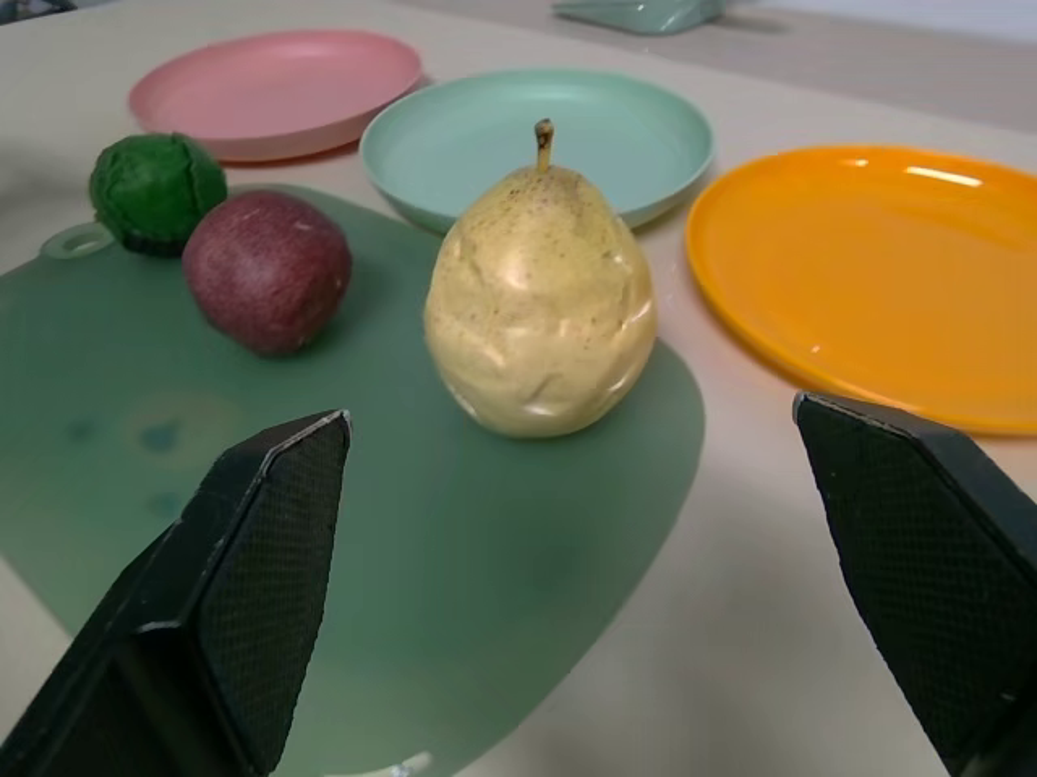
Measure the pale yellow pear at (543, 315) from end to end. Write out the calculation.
Real size ≈ 7.2 cm
Edge pixels: (467, 212), (611, 407)
Apparent size = √((611 − 467)² + (407 − 212)²) = 242 px
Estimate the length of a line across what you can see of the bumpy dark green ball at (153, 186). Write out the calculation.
Real size ≈ 5.5 cm
Edge pixels: (114, 235), (191, 142)
Apparent size = √((191 − 114)² + (235 − 142)²) = 121 px
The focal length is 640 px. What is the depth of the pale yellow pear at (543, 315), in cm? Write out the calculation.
Distance from the camera = focal length × real size / apparent size = 640 × 7.2 / 242 = 19.0 cm
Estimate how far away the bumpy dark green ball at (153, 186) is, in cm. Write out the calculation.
Distance from the camera = focal length × real size / apparent size = 640 × 5.5 / 121 = 29.1 cm
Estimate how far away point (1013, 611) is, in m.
0.060
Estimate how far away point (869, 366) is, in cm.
24.1
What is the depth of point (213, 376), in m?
0.249
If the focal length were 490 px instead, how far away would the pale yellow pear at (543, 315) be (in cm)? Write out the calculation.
Distance from the camera = focal length × real size / apparent size = 490 × 7.2 / 242 = 14.6 cm
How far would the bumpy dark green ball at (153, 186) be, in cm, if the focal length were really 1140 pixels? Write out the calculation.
Distance from the camera = focal length × real size / apparent size = 1140 × 5.5 / 121 = 51.8 cm
